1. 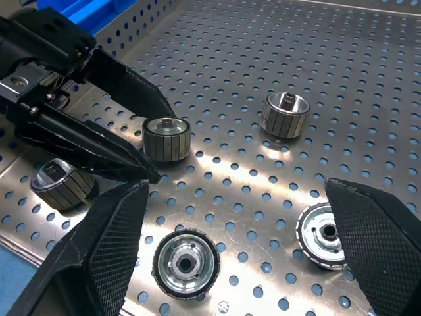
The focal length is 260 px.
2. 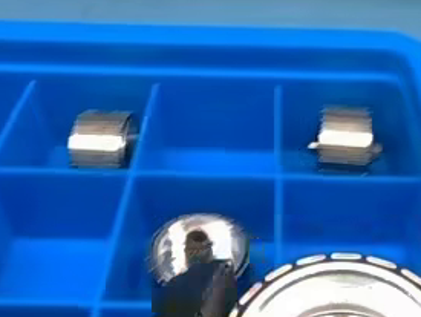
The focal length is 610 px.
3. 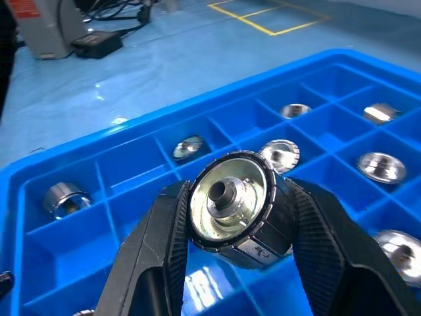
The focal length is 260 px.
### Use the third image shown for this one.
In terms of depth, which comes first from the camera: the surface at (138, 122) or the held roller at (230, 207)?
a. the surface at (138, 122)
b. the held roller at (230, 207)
b

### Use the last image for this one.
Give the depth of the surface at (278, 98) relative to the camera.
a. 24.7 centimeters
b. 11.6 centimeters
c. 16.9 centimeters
a

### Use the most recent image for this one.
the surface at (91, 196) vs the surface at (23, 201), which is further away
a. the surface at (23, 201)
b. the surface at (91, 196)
b

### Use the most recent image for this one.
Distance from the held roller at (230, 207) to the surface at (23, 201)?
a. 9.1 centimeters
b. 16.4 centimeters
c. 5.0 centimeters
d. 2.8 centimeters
b

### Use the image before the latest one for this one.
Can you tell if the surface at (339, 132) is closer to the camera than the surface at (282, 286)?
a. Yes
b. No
b

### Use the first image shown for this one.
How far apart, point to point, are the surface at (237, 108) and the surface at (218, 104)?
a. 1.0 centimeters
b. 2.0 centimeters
b

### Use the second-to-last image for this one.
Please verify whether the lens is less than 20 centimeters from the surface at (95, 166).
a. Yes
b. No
b

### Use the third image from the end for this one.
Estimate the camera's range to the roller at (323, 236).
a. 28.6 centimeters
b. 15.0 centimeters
b

